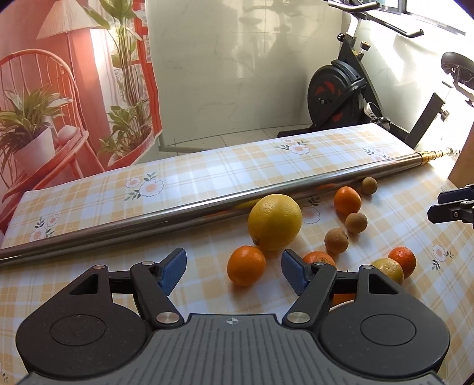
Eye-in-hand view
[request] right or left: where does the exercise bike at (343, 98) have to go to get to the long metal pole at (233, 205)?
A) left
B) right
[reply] A
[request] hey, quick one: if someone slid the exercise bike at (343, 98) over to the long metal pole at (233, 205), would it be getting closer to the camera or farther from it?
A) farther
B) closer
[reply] B
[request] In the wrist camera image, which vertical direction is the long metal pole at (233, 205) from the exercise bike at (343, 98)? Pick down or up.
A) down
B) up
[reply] A
